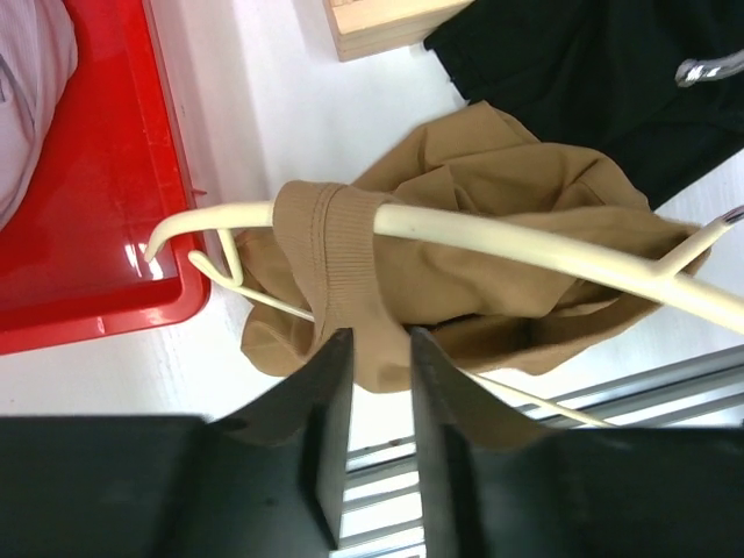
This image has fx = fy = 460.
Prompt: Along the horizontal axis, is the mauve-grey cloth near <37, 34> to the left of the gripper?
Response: yes

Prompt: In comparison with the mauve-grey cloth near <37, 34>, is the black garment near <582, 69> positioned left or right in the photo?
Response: right

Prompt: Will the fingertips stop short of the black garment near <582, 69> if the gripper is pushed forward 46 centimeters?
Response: no

